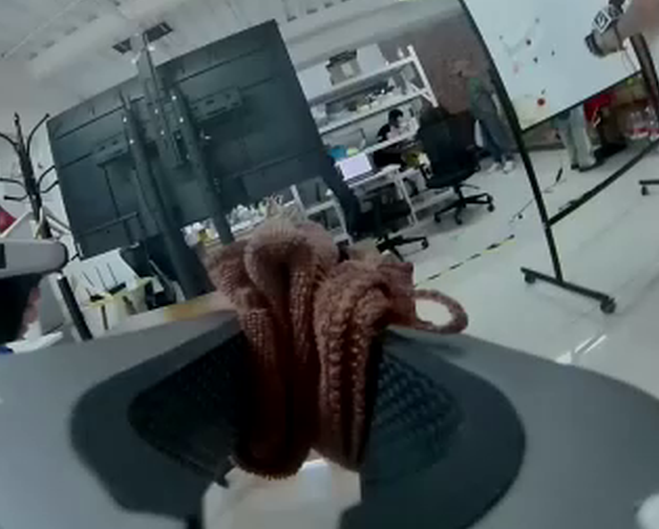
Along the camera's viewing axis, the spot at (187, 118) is 38.5 in out.
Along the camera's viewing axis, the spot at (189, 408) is 3.1 in out.
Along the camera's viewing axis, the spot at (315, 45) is 117.3 in out.
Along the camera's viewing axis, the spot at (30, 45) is 63.2 in out.
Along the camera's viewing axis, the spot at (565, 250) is 65.6 in out.
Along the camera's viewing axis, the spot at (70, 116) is 42.4 in out.
